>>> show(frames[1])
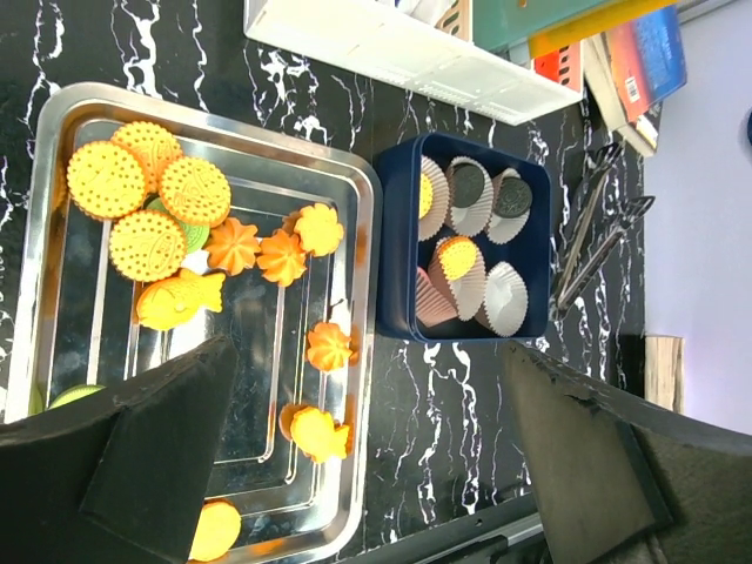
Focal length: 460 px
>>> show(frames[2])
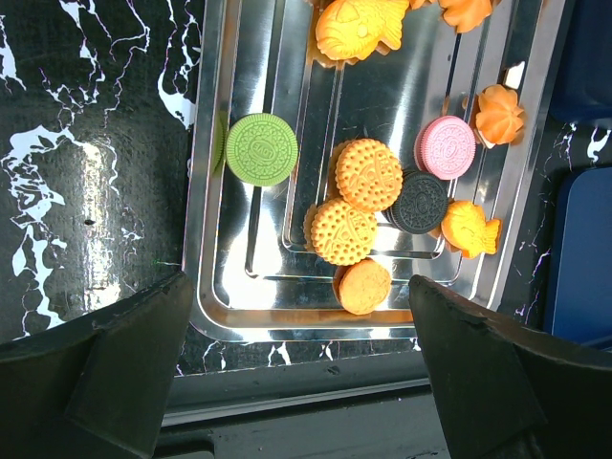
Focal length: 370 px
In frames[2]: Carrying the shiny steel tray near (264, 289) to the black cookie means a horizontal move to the right in the frame.
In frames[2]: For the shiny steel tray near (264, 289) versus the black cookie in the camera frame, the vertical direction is down.
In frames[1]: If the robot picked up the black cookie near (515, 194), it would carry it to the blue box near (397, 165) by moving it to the left in the frame.
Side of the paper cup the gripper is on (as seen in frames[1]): left
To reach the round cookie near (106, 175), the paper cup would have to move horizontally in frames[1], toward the left.
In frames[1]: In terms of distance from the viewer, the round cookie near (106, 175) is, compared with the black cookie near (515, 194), closer.
